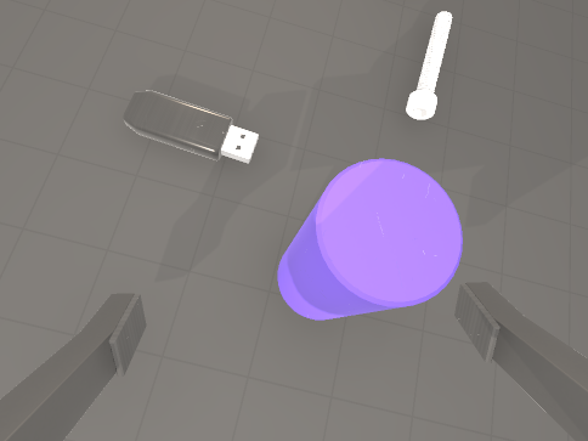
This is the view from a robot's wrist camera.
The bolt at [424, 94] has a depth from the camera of 6.8 in.
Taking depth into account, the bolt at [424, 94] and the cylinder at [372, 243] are 4.5 in apart.
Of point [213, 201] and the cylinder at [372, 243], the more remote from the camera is point [213, 201].
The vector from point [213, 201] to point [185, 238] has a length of 0.7 in.
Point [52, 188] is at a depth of 5.9 in.
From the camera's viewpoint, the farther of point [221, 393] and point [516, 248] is point [516, 248].
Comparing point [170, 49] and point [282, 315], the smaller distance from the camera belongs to point [282, 315].
